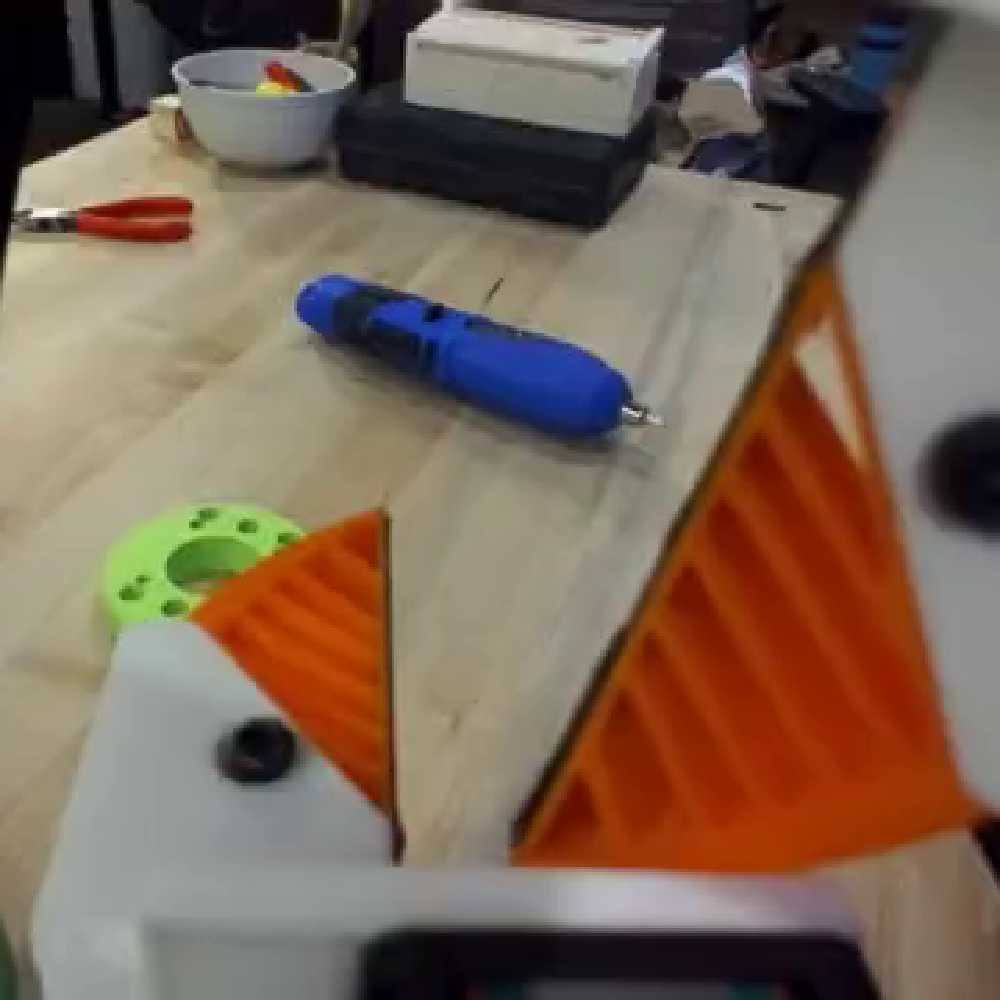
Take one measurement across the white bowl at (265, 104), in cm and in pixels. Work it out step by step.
Physical size ≈ 12.9 cm
Opposite edges: (181, 108), (340, 108)
Size in pixels = 340 - 181 = 159 px
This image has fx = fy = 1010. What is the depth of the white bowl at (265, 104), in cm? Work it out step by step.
Distance = focal length × physical size / size in pixels = 1010 × 12.9 / 159 = 81.9 cm
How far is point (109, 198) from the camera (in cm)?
79.4
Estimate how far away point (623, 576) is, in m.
0.450
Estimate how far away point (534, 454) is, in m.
0.526
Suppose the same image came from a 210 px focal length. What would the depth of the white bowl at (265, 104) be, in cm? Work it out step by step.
Distance = focal length × physical size / size in pixels = 210 × 12.9 / 159 = 17.0 cm
